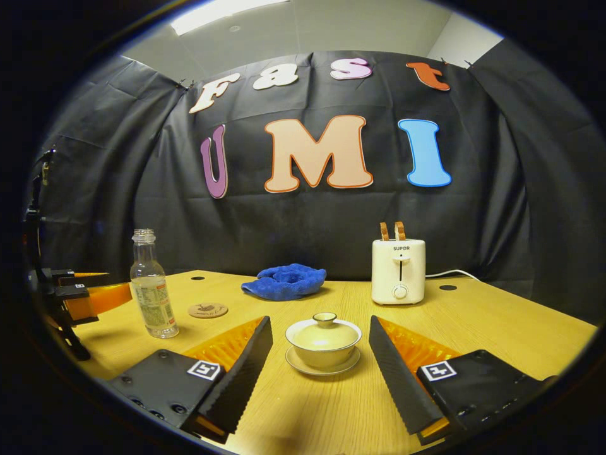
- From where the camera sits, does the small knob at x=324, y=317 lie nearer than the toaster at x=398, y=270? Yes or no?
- Yes
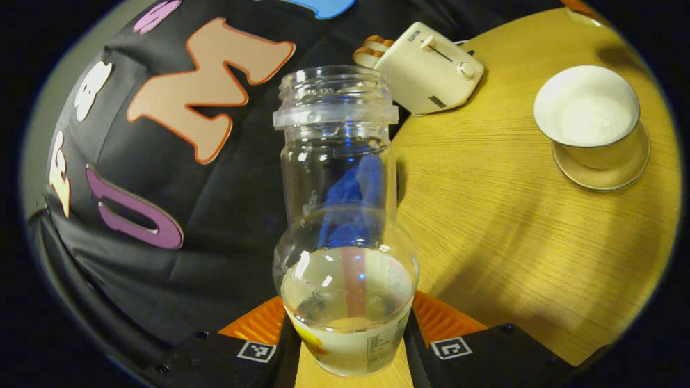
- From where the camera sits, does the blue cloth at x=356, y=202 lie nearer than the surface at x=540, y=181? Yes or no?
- Yes
